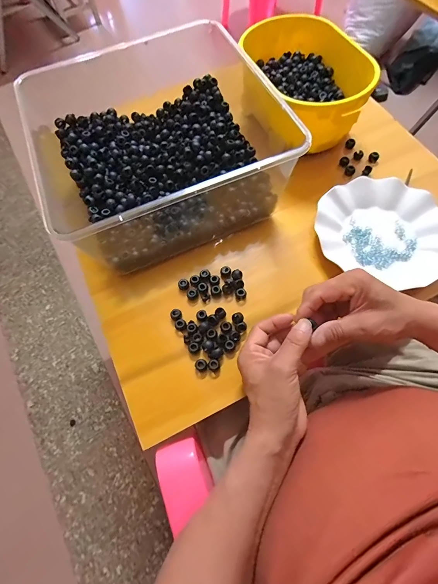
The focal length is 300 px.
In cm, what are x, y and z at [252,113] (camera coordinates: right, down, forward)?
(6.0, -32.2, 53.4)

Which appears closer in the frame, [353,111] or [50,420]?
[353,111]

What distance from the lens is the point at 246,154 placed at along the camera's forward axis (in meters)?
0.45

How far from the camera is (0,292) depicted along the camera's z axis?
40.21 inches

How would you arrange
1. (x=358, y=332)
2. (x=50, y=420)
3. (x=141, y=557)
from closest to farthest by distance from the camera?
(x=358, y=332) < (x=141, y=557) < (x=50, y=420)

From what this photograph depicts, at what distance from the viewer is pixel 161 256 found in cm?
41.2

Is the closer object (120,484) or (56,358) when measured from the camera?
(120,484)

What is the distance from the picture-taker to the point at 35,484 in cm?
91.4

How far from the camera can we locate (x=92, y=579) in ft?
2.23

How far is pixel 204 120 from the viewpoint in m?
0.47

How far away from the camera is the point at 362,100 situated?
16.80 inches

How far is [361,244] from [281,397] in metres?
0.27

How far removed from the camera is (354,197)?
457 millimetres

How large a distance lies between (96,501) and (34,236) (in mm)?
896

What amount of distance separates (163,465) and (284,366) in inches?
7.19

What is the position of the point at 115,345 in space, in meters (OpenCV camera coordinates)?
(-0.135, 0.070, 0.386)

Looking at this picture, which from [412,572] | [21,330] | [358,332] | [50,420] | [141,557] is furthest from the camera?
[21,330]

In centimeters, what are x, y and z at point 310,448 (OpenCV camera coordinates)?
(8.9, 15.1, 28.7)

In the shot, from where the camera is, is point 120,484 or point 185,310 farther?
point 120,484

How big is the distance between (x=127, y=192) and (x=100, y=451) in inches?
27.44

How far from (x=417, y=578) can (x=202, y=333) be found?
0.28 m

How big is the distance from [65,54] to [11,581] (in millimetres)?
2301

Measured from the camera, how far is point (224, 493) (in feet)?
0.92
